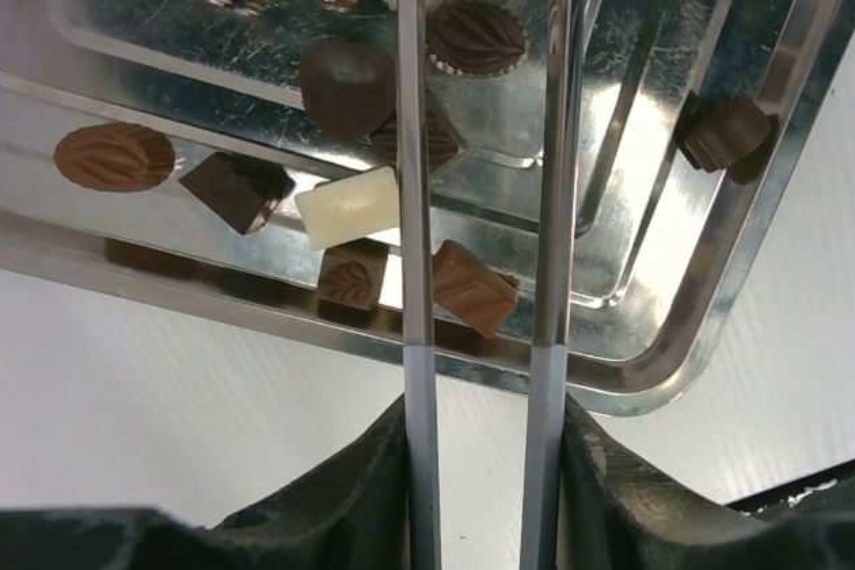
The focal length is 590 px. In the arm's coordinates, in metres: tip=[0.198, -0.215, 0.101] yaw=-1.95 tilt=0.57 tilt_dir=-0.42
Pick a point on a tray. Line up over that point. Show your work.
Tray: at (178, 67)
Where the gripper would land: (482, 315)
Offset right in the picture ≈ -0.106 m
Offset up in the picture ≈ 0.089 m
Picture right, in the arm's axes = (cos(yaw), sin(yaw)) = (cos(-1.95), sin(-1.95)) = (-0.370, -0.929)
Picture up, in the arm's axes = (-sin(yaw), cos(yaw)) = (0.929, -0.370)
Move = offset right * picture right + offset up * picture up = -0.106 * (-0.370, -0.929) + 0.089 * (0.929, -0.370) = (0.122, 0.066) m
Target = tip + move = (0.198, -0.215) + (0.122, 0.066) = (0.320, -0.149) m
Distance to move = sqrt(0.122^2 + 0.066^2) = 0.139 m
Lined up to begin with (within 0.02 m)? 0.139 >= 0.02, so no
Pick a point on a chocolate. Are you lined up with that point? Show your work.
Chocolate: at (110, 156)
Where the gripper would land: (482, 315)
Offset right in the picture ≈ -0.125 m
Offset up in the picture ≈ 0.060 m
Picture right, in the arm's axes = (cos(yaw), sin(yaw)) = (cos(-1.95), sin(-1.95)) = (-0.370, -0.929)
Picture up, in the arm's axes = (-sin(yaw), cos(yaw)) = (0.929, -0.370)
Move = offset right * picture right + offset up * picture up = -0.125 * (-0.370, -0.929) + 0.060 * (0.929, -0.370) = (0.102, 0.094) m
Target = tip + move = (0.198, -0.215) + (0.102, 0.094) = (0.300, -0.121) m
Distance to move = sqrt(0.102^2 + 0.094^2) = 0.139 m
Lined up (within 0.02 m)? 0.139 >= 0.02, so no
